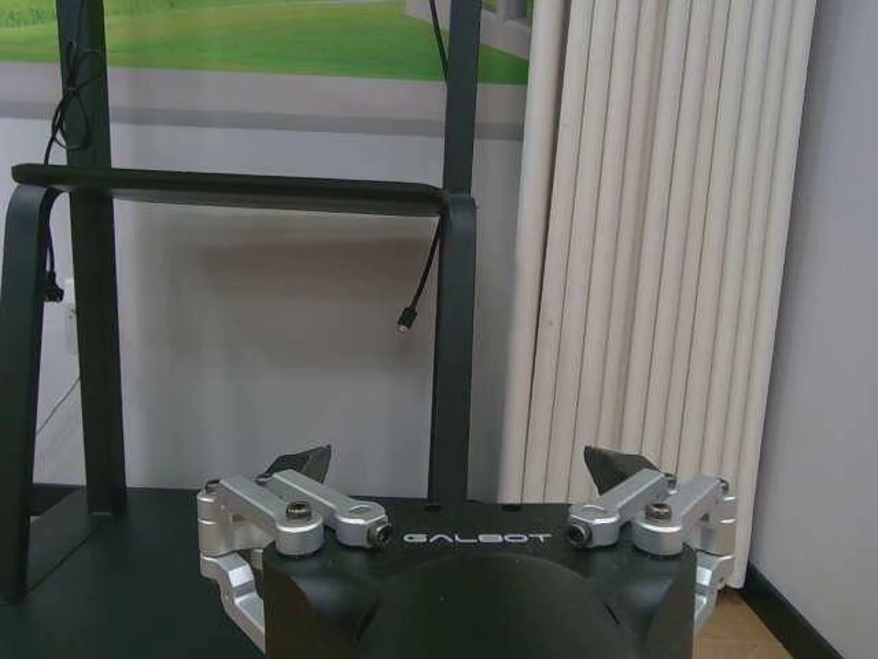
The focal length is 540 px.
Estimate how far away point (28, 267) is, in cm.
62.7
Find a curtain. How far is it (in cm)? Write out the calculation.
Position in the image: (660, 246)
Opposite edges: (517, 259), (781, 291)
Size in the image = √((781 − 517)² + (291 − 259)²) = 266 px
Actual size ≈ 37.0 cm
Distance = focal length × actual size / size in the image = 540 × 37.0 / 266 = 75.1 cm
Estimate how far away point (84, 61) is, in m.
0.714
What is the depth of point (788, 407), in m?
0.758
